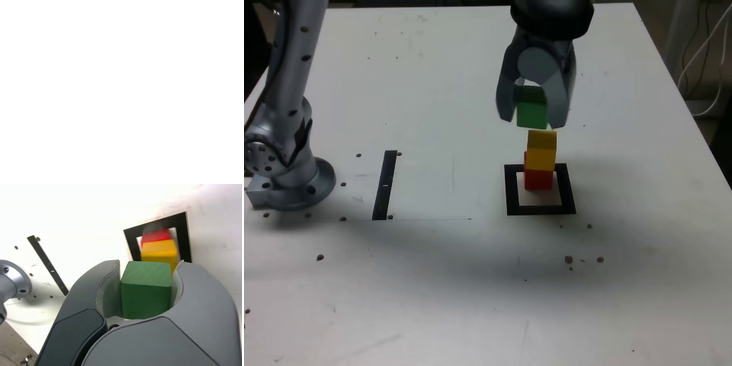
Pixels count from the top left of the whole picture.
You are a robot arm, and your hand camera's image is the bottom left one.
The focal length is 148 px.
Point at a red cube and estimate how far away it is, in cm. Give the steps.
Position in the image: (155, 235)
Opposite edges: (140, 240), (169, 233)
Size in pixels = √((169 - 140)² + (240 - 233)²) = 30 px
Actual size ≈ 4.1 cm
Distance = focal length × actual size / size in pixels = 148 × 4.1 / 30 = 20.2 cm
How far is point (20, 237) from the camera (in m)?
0.292
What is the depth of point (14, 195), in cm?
24.9
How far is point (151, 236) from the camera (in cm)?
22.1
